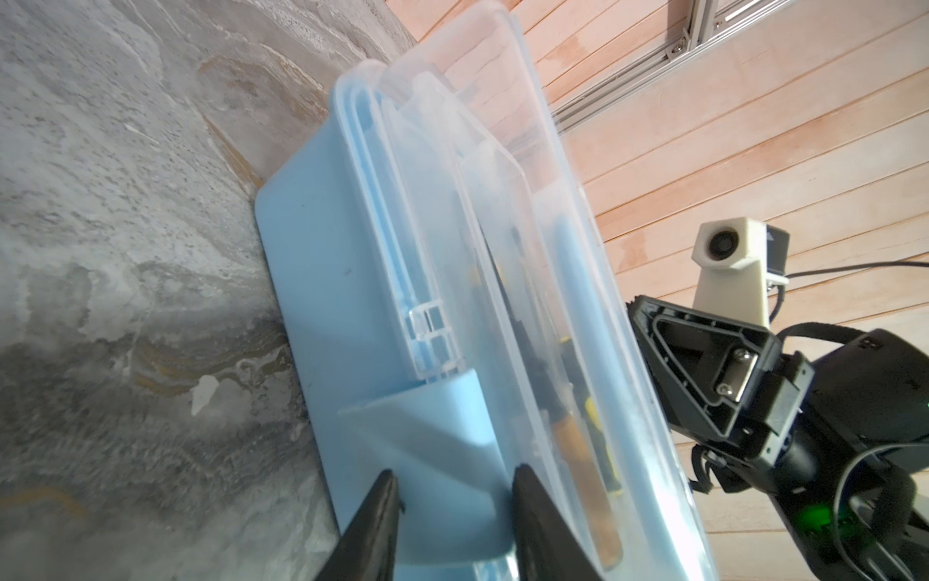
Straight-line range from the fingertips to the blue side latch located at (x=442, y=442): 1.7 centimetres.
